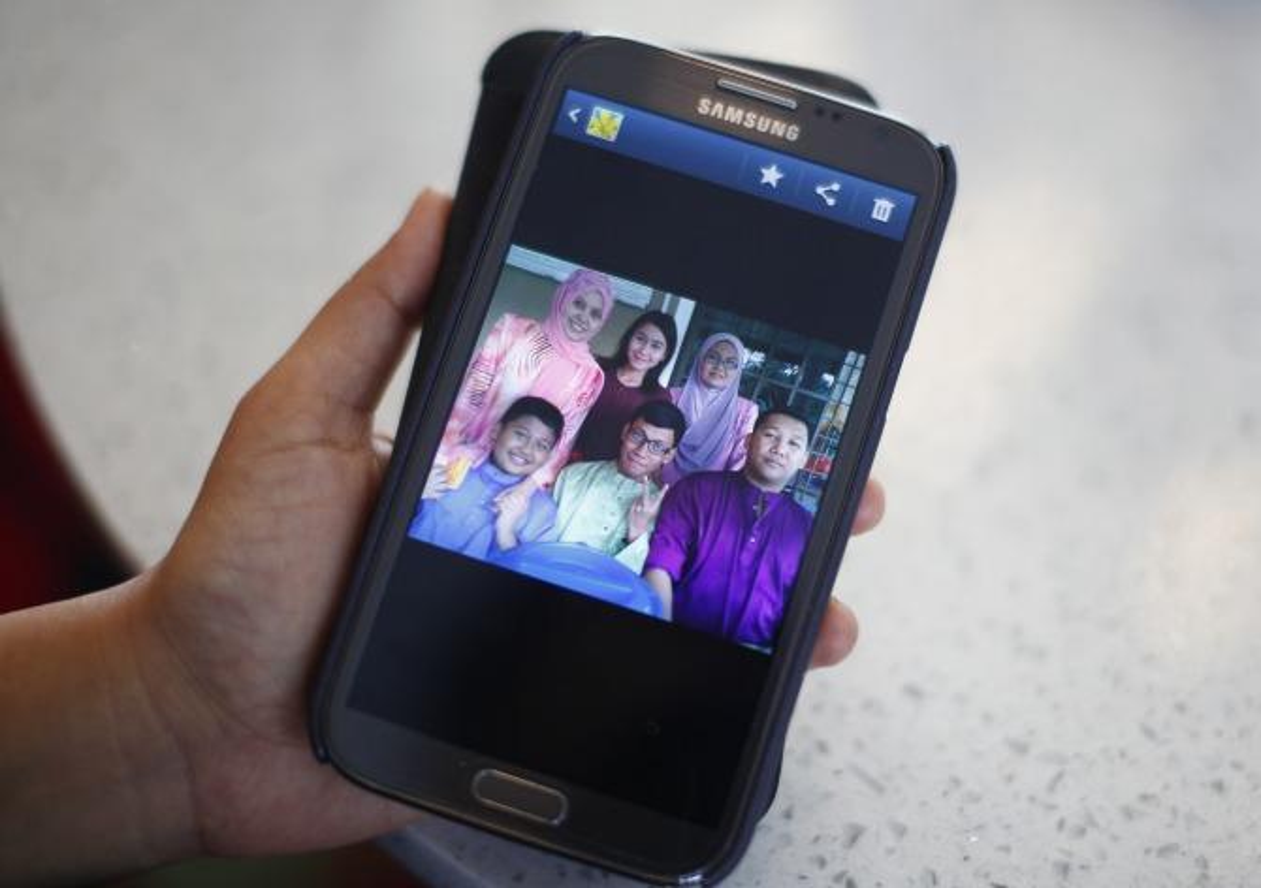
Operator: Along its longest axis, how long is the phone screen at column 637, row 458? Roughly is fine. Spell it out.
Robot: One hundred twenty-one millimetres
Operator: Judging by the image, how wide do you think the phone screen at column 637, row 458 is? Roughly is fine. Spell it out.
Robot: Sixty-nine millimetres
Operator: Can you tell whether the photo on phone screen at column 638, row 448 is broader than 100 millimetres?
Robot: Nope
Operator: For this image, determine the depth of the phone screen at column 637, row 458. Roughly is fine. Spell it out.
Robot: Three hundred twenty-seven millimetres
